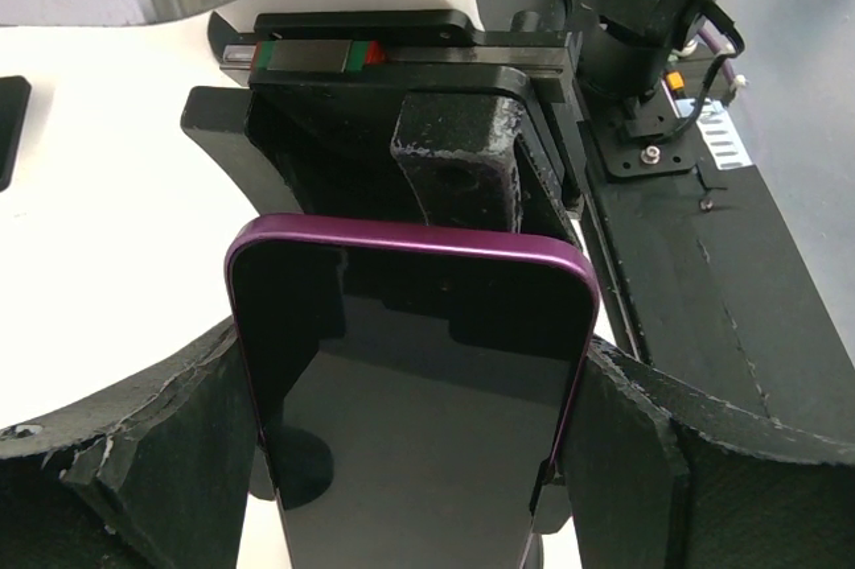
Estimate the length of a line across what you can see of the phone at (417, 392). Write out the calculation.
Actual span ~ 6.8 cm
Opposite edges: (251, 392), (571, 392)
Span in the image = 571 - 251 = 320 px
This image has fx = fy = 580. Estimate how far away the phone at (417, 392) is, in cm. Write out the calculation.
Distance from the camera = focal length * actual span / span in the image = 580 * 6.8 / 320 = 12.3 cm
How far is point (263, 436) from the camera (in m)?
0.134
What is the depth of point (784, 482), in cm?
5.3
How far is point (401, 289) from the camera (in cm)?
10.8
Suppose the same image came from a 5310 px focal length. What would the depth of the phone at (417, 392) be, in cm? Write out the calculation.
Distance from the camera = focal length * actual span / span in the image = 5310 * 6.8 / 320 = 112.8 cm
